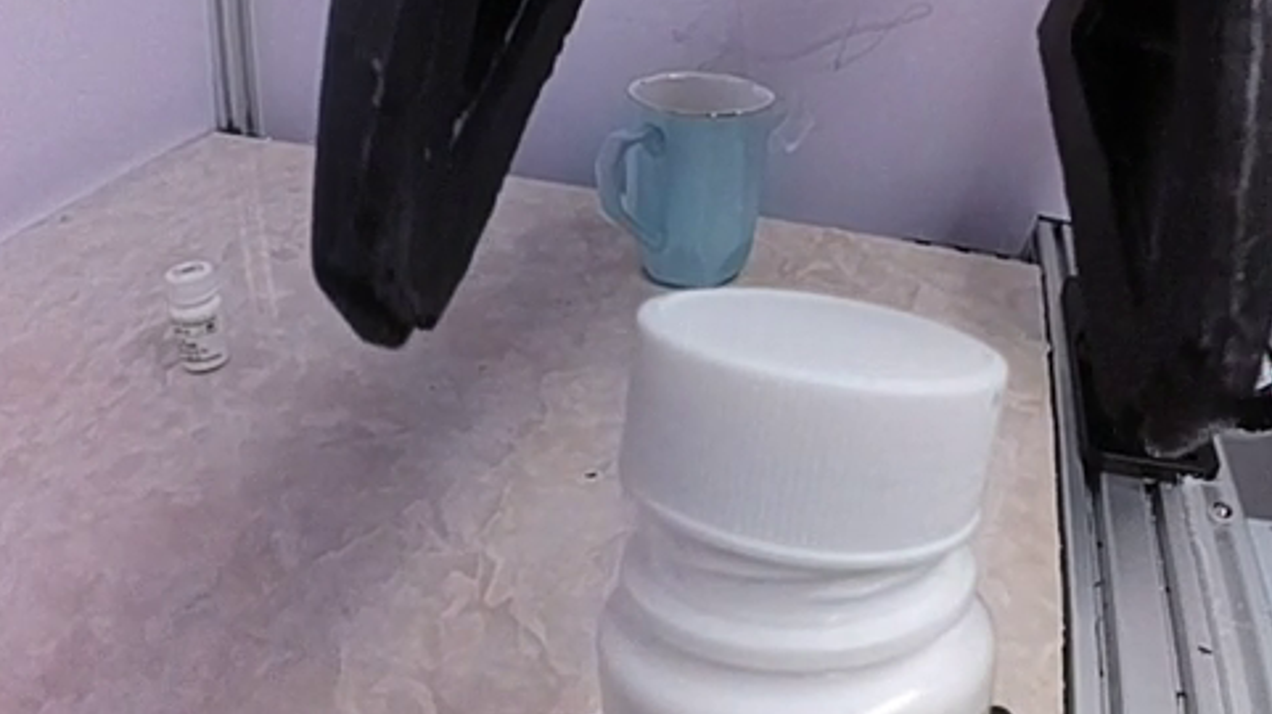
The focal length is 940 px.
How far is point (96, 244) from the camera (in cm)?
52.1
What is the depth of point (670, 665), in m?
0.062
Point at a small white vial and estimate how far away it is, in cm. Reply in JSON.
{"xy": [189, 284], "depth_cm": 40.0}
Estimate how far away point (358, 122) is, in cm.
6.7
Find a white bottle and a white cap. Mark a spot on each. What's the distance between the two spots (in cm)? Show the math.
White bottle: pixel (794, 633), depth ≈ 6.0 cm
White cap: pixel (807, 429), depth ≈ 5.8 cm
Gap across the image ≈ 1.4 cm
Depth gap = 6.0 − 5.8 = 0.2 cm
Total distance = √(gap across the image² + depth gap²) = √(1.4² + 0.2²) = 1.4 cm
